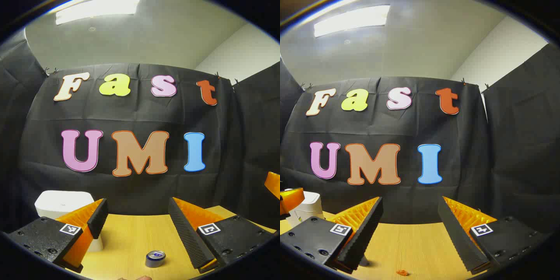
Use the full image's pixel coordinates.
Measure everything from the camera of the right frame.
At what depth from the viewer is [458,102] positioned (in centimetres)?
101.5

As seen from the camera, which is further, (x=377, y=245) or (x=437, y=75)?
(x=437, y=75)

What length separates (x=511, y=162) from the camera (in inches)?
29.42

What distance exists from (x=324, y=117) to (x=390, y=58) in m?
1.58

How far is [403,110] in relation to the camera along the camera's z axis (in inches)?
34.70

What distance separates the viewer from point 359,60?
5.029 ft

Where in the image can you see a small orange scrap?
(402, 273)

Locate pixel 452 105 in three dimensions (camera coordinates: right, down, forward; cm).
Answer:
(26.6, -32.4, 98.7)

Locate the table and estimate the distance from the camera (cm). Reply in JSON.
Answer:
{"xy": [412, 241], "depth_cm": 47.8}

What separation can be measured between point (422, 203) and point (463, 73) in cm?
212.3

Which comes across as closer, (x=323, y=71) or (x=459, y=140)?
(x=459, y=140)

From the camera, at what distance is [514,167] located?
715 mm

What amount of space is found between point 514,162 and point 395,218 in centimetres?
93.9

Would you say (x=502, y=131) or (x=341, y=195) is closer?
(x=341, y=195)

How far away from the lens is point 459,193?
768 mm

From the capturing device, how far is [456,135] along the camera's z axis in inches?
35.13

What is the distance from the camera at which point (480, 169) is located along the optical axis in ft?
2.77

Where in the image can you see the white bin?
(307, 208)

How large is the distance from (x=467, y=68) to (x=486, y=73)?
0.55 metres

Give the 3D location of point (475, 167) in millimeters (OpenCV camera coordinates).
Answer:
(399, 208, 842)
